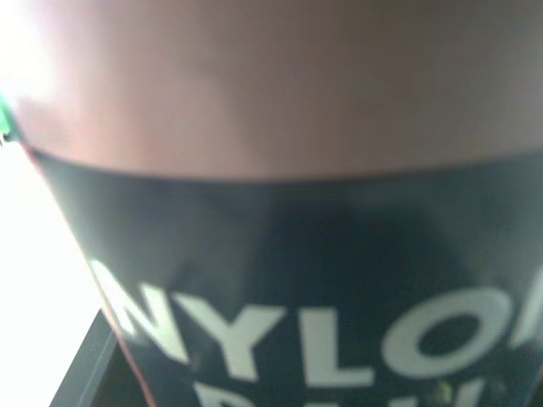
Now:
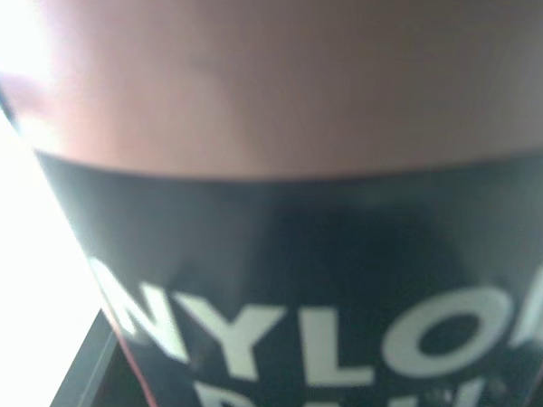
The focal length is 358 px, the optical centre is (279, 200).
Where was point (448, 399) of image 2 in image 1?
moved
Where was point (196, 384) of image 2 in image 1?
on the gripper
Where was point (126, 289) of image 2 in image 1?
on the gripper
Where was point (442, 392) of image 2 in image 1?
moved
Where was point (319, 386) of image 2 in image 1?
moved
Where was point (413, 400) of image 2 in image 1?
moved
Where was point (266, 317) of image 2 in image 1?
moved
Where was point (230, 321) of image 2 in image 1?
moved
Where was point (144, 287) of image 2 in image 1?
on the gripper
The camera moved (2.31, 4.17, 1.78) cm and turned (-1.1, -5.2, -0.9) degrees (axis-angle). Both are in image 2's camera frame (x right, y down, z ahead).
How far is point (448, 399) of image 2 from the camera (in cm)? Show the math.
In image 1: it moved, so can't triangulate
Estimated depth: about 7.7 cm
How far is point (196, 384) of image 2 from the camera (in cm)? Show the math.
In image 1: it moves with the camera, so can't triangulate
Estimated depth: about 8.0 cm
